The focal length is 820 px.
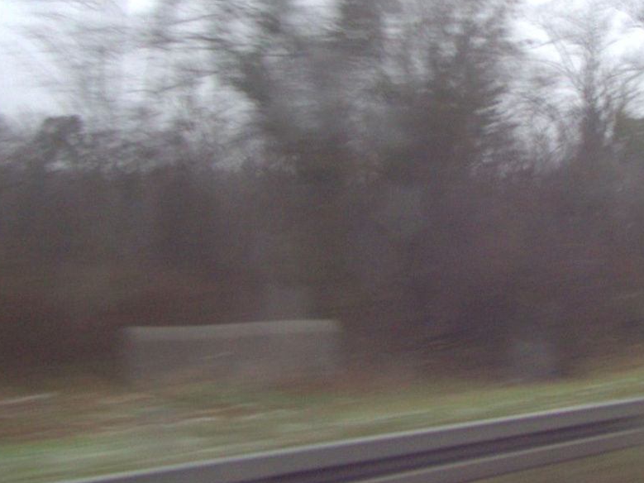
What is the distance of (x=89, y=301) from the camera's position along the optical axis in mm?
19197

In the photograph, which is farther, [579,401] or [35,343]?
[35,343]

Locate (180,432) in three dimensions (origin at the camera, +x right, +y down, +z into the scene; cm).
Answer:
(-212, 282, 1279)

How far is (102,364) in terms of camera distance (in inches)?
678

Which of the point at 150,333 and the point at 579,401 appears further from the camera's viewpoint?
the point at 150,333

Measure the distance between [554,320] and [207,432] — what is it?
9723mm

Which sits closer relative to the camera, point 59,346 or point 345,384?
point 345,384

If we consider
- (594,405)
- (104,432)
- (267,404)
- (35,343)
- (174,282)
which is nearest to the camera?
(594,405)

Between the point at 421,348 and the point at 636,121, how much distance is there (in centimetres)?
2926

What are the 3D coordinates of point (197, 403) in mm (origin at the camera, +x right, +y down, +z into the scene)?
(-2114, 2700, 14459)

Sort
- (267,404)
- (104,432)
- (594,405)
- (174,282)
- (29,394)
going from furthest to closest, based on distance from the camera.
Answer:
(174,282) → (29,394) → (267,404) → (104,432) → (594,405)

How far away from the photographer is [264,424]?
1335cm

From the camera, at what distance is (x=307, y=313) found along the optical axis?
1771 cm

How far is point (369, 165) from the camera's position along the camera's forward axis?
1897 cm

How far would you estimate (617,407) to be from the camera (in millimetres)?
7261

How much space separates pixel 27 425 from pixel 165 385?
3855mm

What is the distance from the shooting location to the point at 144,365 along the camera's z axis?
18.2m

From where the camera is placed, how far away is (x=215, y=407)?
46.1 ft

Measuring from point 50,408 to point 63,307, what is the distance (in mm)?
4230

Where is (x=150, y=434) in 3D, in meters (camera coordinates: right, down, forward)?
(-2.49, 2.75, 12.43)

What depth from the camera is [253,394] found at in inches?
620

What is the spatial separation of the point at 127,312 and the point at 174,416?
509 centimetres

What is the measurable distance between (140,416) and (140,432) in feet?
5.01
